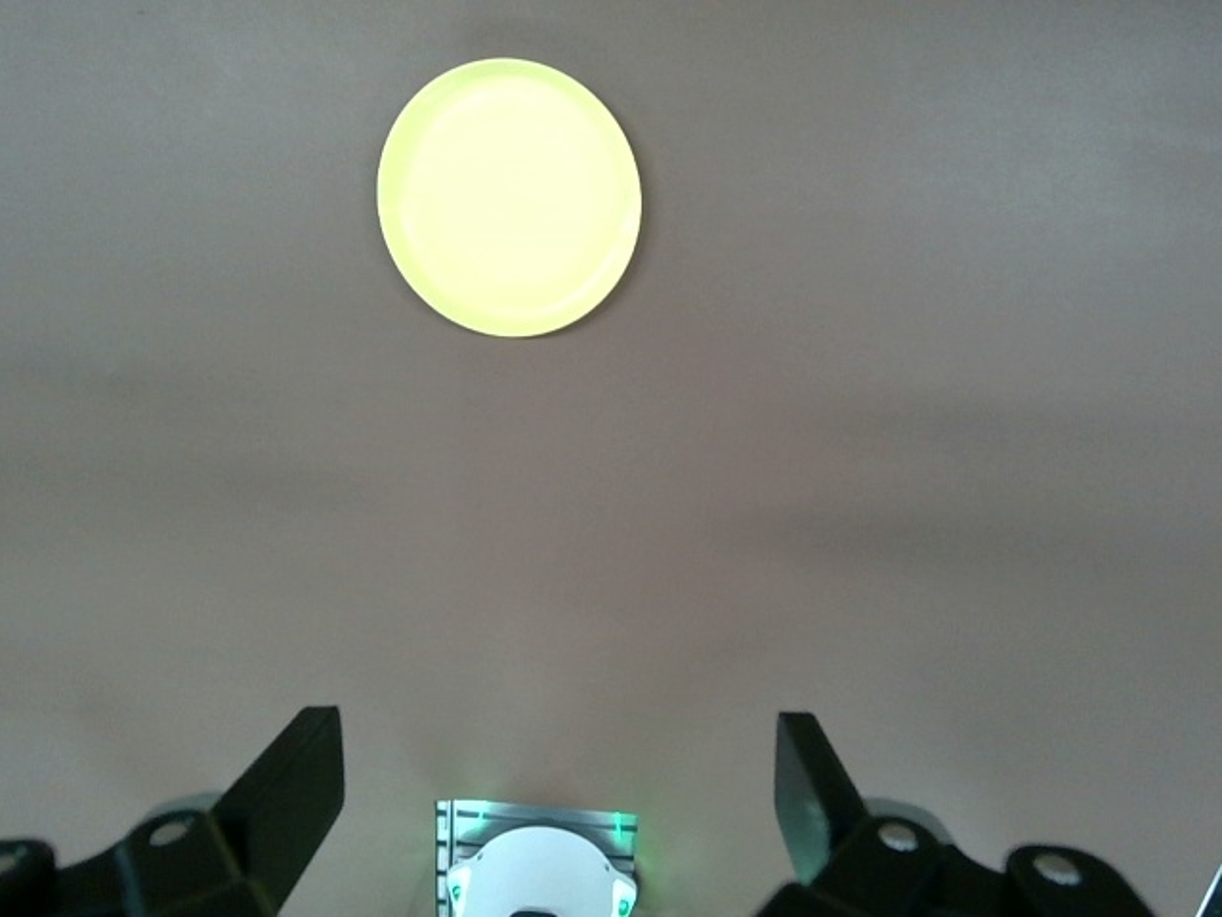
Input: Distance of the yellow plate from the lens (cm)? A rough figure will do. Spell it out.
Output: fifty-two centimetres
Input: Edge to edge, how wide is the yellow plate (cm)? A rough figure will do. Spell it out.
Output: eighteen centimetres
